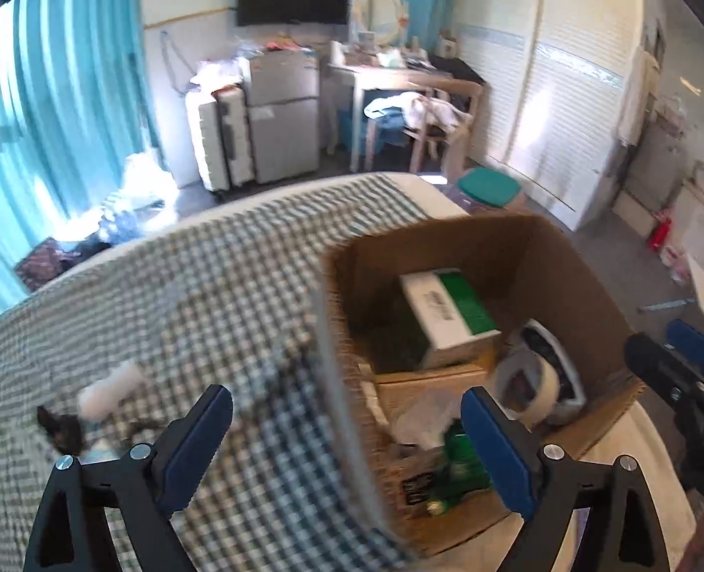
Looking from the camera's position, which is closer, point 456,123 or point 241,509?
point 241,509

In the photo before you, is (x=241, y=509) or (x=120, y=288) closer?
(x=241, y=509)

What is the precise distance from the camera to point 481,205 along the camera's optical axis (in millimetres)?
882

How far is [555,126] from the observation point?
1.529 meters

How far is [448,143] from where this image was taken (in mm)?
1515

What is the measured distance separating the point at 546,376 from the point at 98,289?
61.1 cm

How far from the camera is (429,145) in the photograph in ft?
6.898

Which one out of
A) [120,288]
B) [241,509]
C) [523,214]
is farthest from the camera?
[120,288]

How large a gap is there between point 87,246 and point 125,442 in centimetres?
165.6

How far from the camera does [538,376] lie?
24.6 centimetres

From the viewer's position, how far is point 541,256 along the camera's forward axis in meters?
0.309

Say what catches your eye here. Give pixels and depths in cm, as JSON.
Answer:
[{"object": "white tube", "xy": [111, 392], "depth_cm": 25.7}, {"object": "checked cloth", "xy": [219, 312], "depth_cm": 36.8}]

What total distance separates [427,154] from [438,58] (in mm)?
816

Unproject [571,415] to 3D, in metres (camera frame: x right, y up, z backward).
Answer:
(0.243, -0.137, -0.248)

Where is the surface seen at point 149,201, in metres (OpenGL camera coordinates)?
(-1.040, 0.454, -1.281)

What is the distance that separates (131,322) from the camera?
345 mm

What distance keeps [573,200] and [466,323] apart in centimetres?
208.2

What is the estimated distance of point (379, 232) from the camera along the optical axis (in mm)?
257
